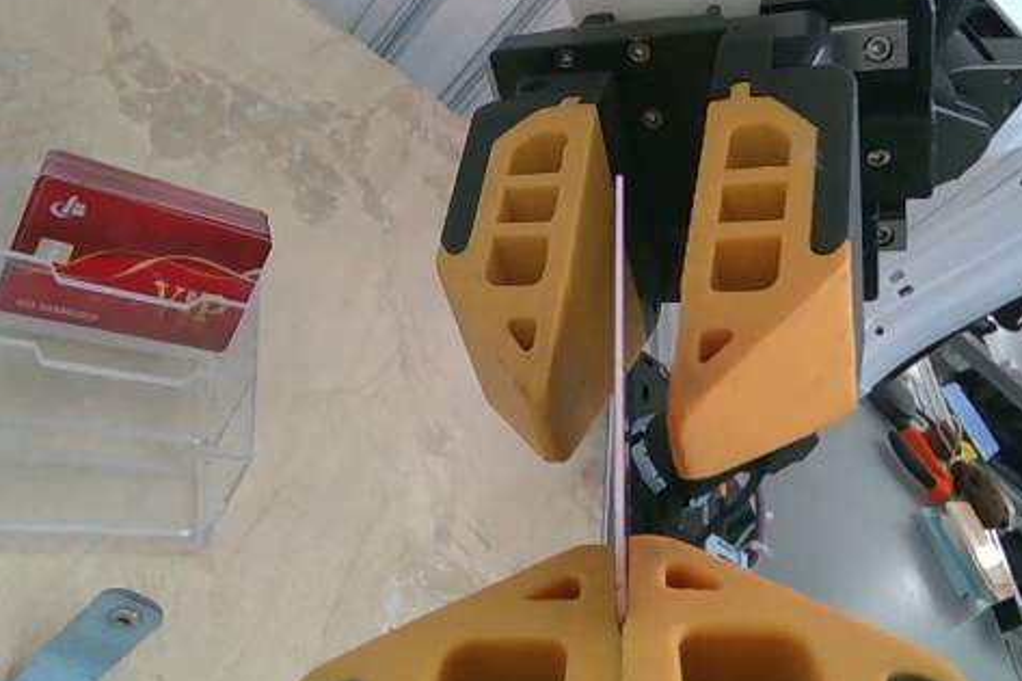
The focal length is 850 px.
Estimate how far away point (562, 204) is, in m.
0.145
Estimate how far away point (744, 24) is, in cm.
16.1
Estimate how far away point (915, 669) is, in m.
0.065
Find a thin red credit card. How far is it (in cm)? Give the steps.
Pixel: (113, 228)
Opposite edges: (114, 330), (159, 183)
Apparent size = sqrt((159 - 114)^2 + (330 - 183)^2) = 154 px
True size: about 6.1 cm
Depth = focal length * true size / apparent size = 850 * 6.1 / 154 = 33.7 cm
